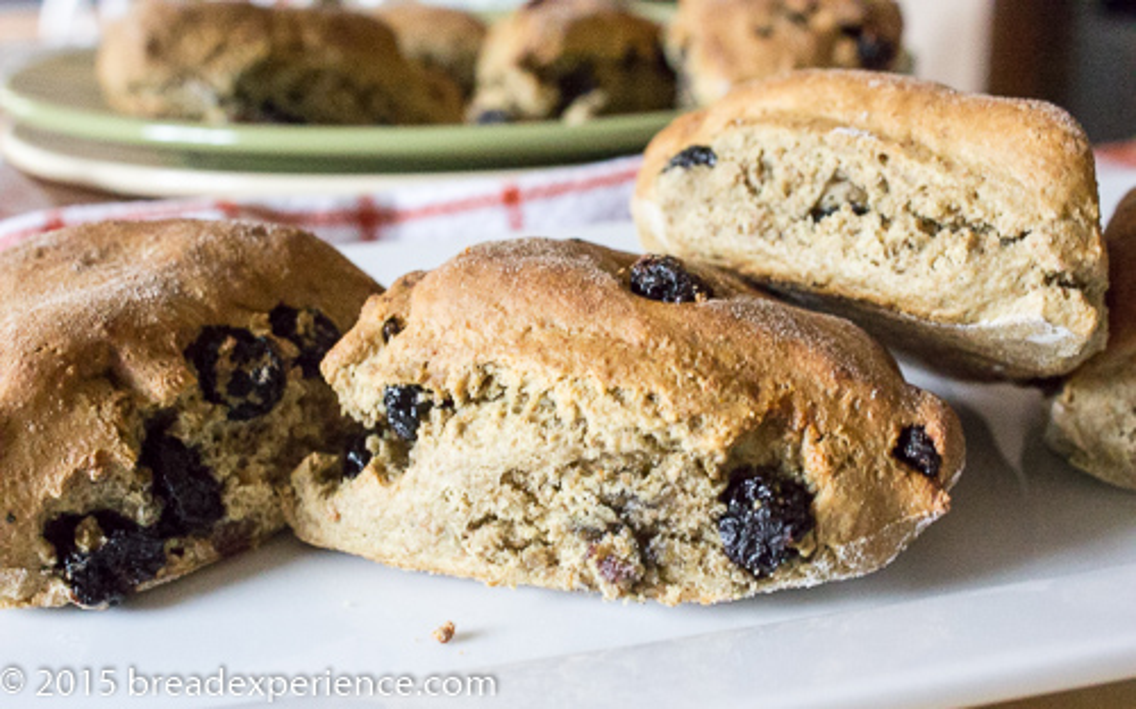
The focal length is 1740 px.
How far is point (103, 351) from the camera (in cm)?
24.1
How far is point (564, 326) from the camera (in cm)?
23.2
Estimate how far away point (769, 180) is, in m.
0.264
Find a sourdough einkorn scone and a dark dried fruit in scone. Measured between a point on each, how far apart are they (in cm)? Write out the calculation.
Sourdough einkorn scone: at (621, 430), depth ≈ 22.9 cm
Dark dried fruit in scone: at (103, 555), depth ≈ 23.9 cm
Difference across the image ≈ 7.3 cm
Depth difference = 23.9 - 22.9 = 1.0 cm
Distance = √(difference across the image² + depth difference²) = √(7.3² + 1.0²) = 7.4 cm
